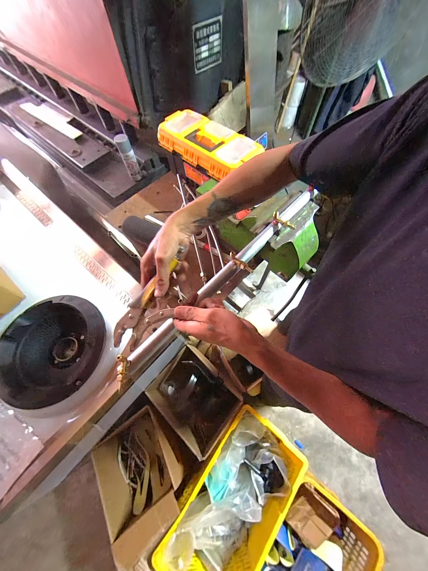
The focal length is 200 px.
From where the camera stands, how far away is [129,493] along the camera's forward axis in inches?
35.96

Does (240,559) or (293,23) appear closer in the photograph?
(240,559)

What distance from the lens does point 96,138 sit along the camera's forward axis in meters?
1.14

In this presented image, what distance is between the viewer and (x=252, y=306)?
140.0 centimetres

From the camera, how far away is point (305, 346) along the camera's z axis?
445mm

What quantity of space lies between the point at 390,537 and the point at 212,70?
2484 millimetres

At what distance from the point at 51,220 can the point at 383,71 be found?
2848 millimetres

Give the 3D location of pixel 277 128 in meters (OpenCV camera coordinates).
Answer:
(0.692, -1.702, 2.136)

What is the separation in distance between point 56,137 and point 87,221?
1.615 feet

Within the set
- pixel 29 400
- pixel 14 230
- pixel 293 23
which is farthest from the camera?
pixel 293 23

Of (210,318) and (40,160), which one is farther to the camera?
(40,160)

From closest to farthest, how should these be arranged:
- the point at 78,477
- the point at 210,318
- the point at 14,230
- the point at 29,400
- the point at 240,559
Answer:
the point at 210,318, the point at 29,400, the point at 240,559, the point at 14,230, the point at 78,477

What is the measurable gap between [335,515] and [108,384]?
3.524 ft

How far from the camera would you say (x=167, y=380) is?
1.17 metres

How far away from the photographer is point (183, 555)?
2.485ft

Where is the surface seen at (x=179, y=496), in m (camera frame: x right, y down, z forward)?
(-0.156, 0.970, 0.905)

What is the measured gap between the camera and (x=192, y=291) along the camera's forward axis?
70.0cm

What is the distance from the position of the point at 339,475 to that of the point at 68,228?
193.0 cm

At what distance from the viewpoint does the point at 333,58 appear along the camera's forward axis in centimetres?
99.4

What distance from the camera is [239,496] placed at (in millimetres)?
812

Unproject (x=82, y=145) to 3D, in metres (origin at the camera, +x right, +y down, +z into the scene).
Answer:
(-0.722, -0.768, 1.084)

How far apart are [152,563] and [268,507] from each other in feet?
1.54

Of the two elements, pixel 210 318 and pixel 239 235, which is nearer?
pixel 210 318
